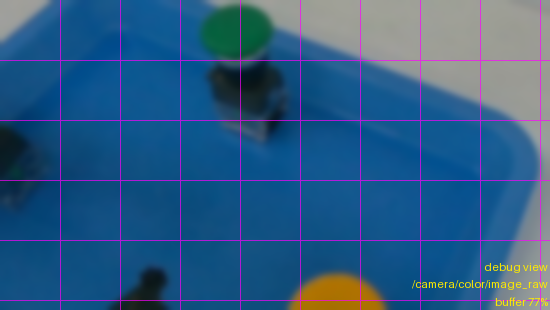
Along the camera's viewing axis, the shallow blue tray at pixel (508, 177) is 30 cm out.
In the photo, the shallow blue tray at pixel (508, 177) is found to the right of the gripper.
